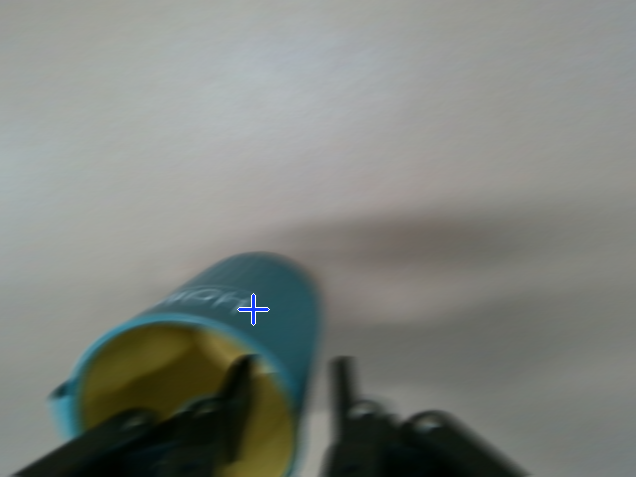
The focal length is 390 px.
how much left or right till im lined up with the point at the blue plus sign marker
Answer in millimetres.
16 mm left
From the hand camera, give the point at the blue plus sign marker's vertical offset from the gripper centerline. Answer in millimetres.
33 mm up
